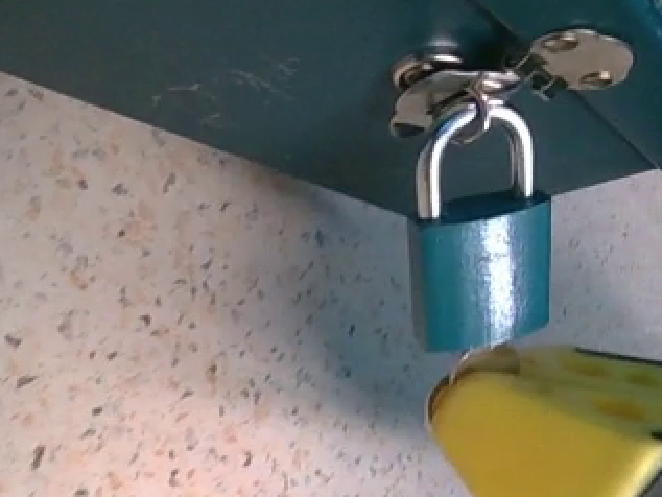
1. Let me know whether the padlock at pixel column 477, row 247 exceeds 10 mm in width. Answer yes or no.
yes
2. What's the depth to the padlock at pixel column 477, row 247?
roughly 13.4 cm
